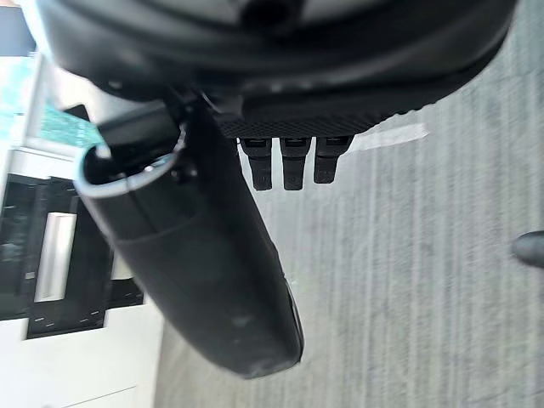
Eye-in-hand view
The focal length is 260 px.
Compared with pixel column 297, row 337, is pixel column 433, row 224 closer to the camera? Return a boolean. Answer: false
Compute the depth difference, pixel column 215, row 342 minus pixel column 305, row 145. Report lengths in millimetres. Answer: -66
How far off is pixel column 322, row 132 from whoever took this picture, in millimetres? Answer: 83
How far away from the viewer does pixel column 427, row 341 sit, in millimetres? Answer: 571
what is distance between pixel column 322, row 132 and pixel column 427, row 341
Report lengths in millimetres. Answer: 669
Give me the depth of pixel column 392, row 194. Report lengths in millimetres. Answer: 666
